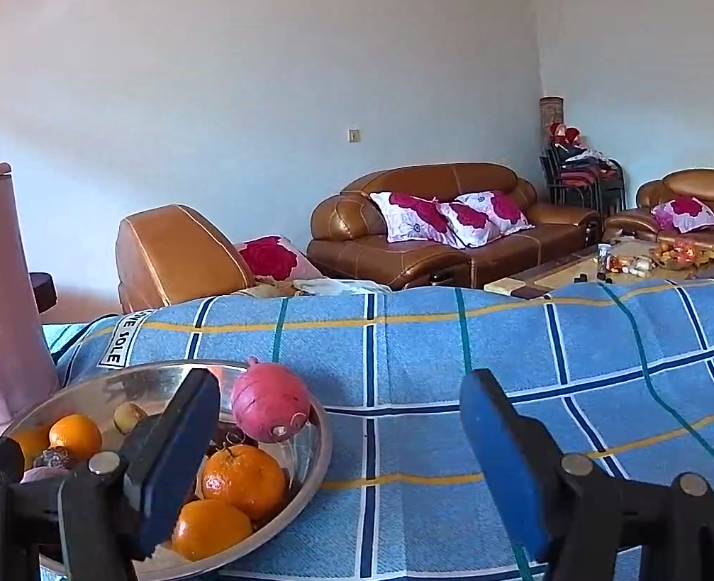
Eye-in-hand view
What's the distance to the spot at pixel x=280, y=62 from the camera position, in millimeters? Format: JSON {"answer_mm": 2417}
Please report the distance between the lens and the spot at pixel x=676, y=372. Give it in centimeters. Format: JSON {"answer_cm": 29.8}
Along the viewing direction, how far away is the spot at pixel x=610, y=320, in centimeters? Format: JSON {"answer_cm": 33.3}
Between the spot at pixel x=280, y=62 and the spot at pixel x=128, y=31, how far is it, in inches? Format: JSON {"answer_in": 38.2}
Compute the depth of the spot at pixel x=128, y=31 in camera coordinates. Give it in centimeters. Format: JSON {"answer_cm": 185.0}
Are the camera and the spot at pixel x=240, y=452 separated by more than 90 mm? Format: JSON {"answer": true}
